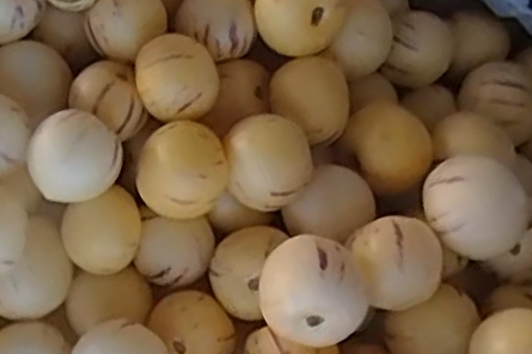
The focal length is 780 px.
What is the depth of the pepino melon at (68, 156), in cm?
44.5
